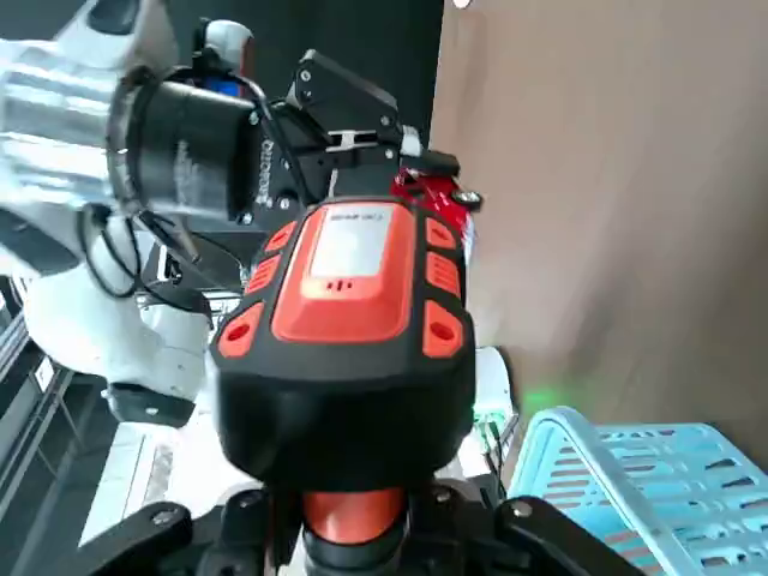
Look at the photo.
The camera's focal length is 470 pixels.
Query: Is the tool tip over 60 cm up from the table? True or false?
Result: false
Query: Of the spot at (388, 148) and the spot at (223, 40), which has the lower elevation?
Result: the spot at (388, 148)
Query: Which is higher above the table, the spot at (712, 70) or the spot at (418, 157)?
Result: the spot at (418, 157)
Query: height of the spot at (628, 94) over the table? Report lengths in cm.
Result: 0.0 cm
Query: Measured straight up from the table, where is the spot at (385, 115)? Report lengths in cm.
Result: 37.6 cm
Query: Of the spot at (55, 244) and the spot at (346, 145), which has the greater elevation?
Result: the spot at (55, 244)
